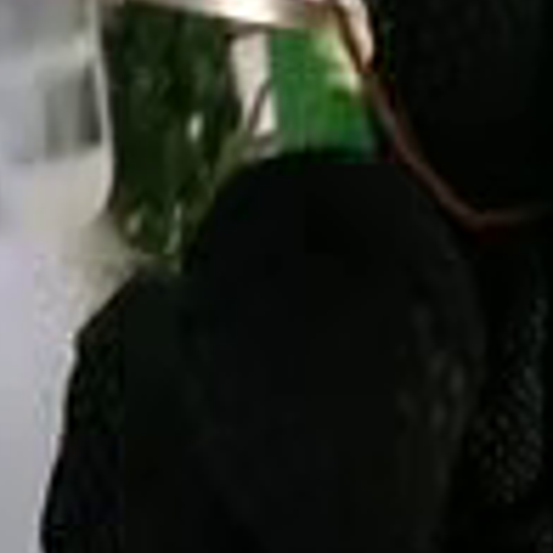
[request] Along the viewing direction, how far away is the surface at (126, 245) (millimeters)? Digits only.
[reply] 2834
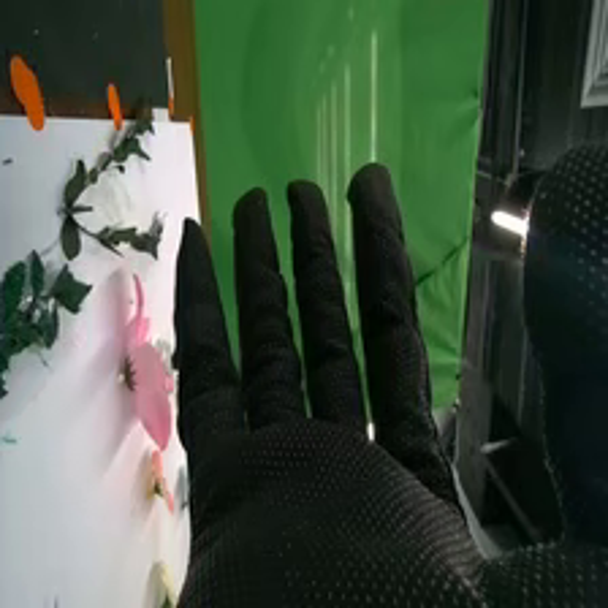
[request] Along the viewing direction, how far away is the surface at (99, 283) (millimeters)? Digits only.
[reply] 227
